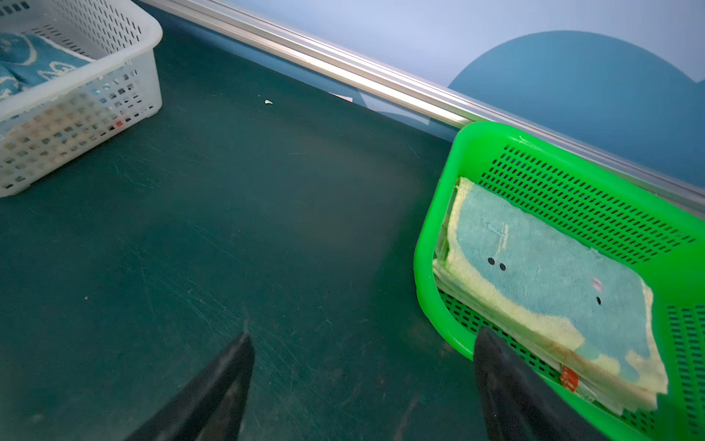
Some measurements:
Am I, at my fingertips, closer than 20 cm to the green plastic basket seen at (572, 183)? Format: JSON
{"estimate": false}
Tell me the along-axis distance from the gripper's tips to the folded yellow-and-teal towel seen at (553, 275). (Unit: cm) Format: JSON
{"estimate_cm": 16.3}
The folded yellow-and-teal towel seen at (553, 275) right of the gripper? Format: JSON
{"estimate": true}
